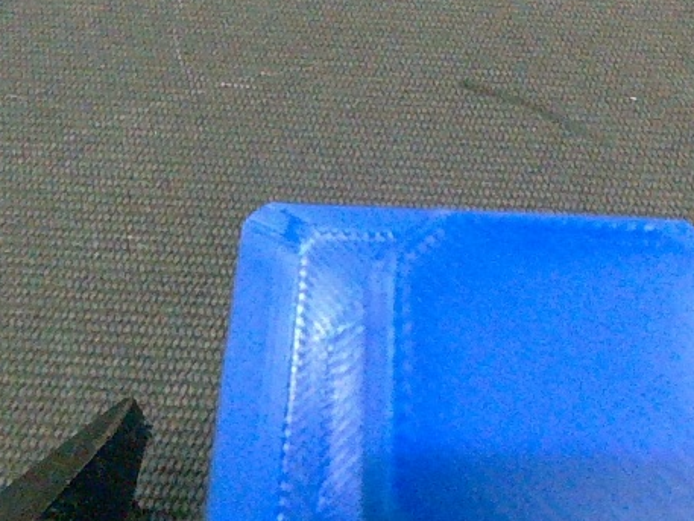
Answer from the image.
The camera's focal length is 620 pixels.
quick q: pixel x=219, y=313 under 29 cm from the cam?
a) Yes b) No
a) Yes
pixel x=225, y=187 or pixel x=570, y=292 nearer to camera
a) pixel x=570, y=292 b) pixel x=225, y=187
a) pixel x=570, y=292
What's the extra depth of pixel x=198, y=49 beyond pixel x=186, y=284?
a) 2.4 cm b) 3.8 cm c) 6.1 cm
b) 3.8 cm
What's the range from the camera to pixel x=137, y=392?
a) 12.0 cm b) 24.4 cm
a) 12.0 cm
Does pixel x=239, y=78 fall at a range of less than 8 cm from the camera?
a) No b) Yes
a) No
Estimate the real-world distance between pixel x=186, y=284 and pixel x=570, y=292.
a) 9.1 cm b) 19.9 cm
a) 9.1 cm
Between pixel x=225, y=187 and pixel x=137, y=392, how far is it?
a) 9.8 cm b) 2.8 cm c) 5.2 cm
c) 5.2 cm
